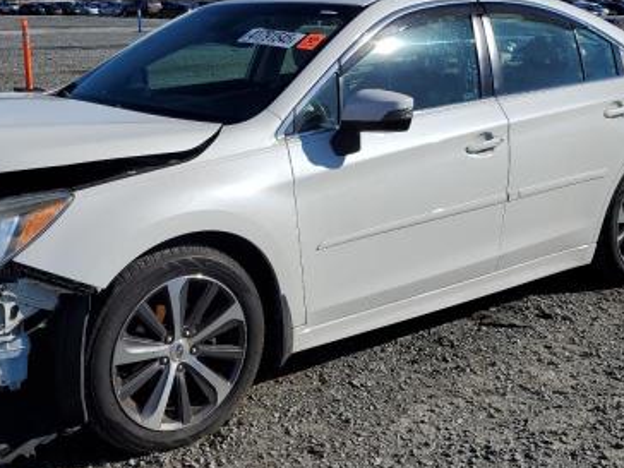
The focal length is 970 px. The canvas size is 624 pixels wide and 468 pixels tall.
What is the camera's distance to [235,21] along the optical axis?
15.4ft

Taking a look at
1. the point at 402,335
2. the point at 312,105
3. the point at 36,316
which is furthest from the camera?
the point at 402,335

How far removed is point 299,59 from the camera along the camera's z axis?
4099 mm

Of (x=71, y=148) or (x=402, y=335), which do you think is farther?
(x=402, y=335)

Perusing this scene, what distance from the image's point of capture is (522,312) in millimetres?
5140

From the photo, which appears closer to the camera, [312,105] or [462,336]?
[312,105]

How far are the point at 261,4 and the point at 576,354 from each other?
222 cm

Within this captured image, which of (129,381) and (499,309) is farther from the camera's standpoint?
(499,309)

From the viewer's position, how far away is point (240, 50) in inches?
180

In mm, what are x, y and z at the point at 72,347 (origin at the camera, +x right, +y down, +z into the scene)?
(-789, 374, 3158)

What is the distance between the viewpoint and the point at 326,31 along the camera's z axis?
419 centimetres

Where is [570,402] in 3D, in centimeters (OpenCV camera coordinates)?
(105, 68, 411)

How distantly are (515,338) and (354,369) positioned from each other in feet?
2.94

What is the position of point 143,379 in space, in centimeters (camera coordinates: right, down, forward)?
(-60, 51, 340)

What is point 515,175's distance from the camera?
4.59 metres

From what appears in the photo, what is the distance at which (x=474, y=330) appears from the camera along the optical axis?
192 inches

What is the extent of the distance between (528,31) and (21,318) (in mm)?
3042

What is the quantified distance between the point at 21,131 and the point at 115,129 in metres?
0.35

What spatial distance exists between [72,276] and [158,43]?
6.76 feet

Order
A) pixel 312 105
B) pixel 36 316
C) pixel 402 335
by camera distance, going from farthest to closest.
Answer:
1. pixel 402 335
2. pixel 312 105
3. pixel 36 316

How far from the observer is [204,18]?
491 centimetres

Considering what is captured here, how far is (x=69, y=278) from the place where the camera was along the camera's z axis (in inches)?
122

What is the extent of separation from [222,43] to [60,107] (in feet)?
3.01
